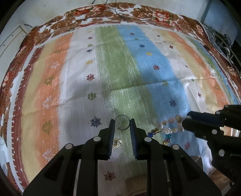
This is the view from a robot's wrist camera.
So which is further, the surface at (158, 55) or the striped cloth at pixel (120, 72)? Farther: the surface at (158, 55)
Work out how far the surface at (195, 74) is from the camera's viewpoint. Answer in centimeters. Estimated at 26.8 cm.
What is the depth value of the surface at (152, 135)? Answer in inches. Its depth is about 7.0 in.
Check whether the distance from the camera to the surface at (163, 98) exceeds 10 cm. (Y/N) Y
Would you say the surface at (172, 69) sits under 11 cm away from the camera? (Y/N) N
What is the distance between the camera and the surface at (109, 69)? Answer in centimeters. It's about 23.8 cm away.
